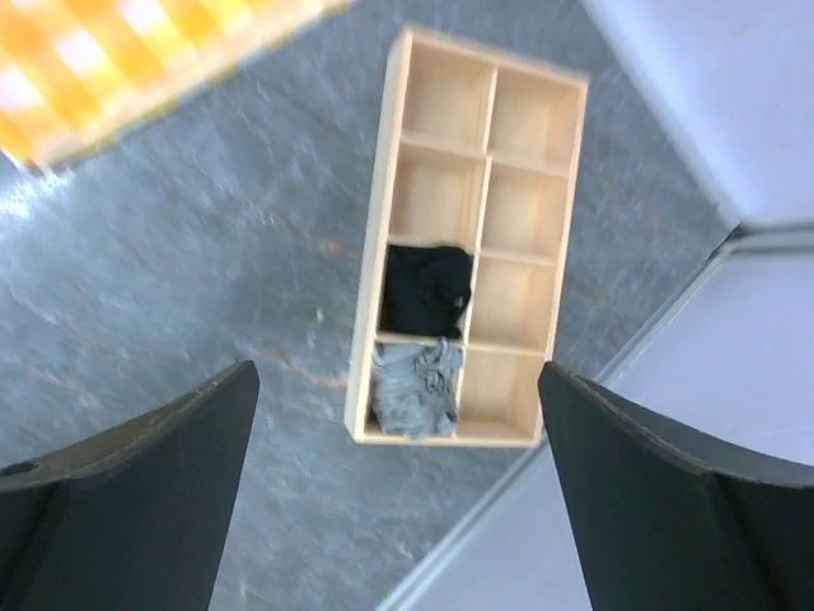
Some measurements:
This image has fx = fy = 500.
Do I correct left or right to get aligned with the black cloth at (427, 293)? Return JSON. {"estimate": "right"}
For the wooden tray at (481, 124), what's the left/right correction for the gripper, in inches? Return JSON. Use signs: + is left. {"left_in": -2.6}
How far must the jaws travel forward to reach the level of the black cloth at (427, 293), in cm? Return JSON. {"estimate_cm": 17.5}
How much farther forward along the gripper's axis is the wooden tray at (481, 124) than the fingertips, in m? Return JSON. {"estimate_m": 0.293}
